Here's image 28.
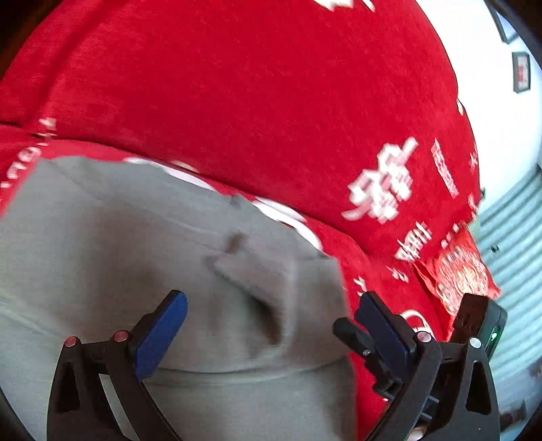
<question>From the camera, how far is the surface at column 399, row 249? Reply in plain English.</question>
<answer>The depth is 54.2 cm.</answer>
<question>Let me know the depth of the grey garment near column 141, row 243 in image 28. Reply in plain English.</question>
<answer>About 17.1 cm from the camera.</answer>
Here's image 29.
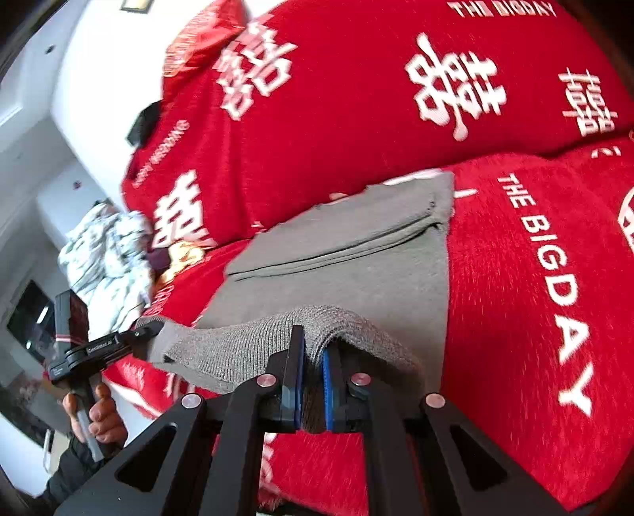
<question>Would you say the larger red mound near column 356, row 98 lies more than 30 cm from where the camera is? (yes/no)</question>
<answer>yes</answer>
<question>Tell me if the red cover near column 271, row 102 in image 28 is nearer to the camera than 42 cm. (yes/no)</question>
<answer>yes</answer>
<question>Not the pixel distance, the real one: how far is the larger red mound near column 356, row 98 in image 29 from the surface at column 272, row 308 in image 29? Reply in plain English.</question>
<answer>They're about 39.6 cm apart.</answer>
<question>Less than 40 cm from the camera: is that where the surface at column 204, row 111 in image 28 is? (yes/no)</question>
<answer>yes</answer>
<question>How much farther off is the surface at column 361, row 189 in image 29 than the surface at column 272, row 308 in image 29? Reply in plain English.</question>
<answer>Something like 18.3 cm.</answer>
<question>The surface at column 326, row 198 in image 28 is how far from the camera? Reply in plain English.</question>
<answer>Close to 34.0 cm.</answer>
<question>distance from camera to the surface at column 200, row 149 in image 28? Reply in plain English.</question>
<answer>About 23.7 cm.</answer>
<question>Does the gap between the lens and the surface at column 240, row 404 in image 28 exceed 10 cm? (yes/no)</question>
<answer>yes</answer>
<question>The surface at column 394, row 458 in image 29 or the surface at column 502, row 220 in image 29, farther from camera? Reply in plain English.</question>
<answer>The surface at column 502, row 220 in image 29 is the farther one.</answer>
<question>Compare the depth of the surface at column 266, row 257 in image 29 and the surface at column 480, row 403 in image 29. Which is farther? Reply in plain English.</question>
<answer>The surface at column 266, row 257 in image 29 is farther.</answer>
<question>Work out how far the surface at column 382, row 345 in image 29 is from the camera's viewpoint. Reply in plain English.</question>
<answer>Somewhere near 10.9 cm.</answer>
